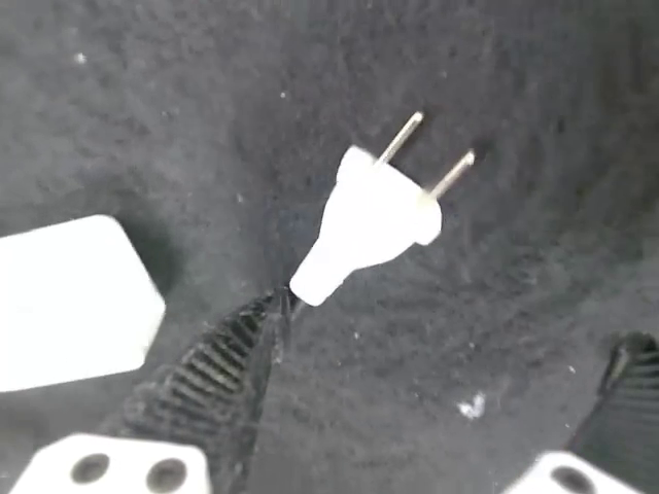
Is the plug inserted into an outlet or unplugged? Unplugged
Depth estimate for the smooth white plug @ (377, 220), please. Use millimetres. Number only. 107
Is point (600, 77) farther from the camera than point (493, 444)? No
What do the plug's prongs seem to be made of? Metal
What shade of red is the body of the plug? It's white, not red
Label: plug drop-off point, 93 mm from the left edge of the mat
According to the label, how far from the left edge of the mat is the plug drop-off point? 93 mm
